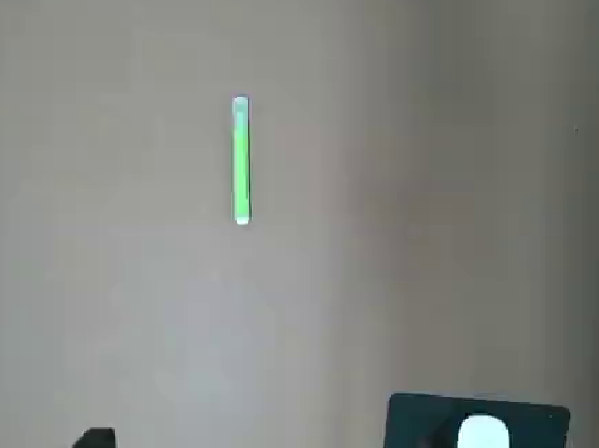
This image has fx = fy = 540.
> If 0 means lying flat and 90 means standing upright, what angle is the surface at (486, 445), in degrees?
2°
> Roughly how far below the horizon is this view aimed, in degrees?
87°
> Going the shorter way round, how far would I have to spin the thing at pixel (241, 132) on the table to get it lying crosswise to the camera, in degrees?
89°
